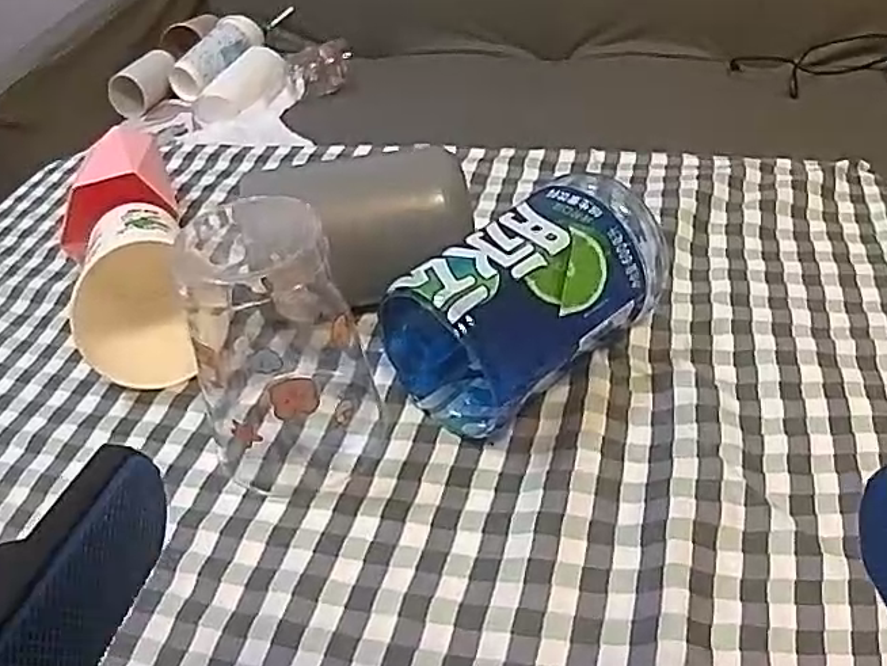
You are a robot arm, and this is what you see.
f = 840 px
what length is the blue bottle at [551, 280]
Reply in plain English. close to 12.5 cm
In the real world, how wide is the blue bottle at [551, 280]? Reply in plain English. 6.3 cm
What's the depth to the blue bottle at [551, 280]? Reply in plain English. 31.1 cm.
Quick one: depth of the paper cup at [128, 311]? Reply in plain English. Maybe 34.1 cm.
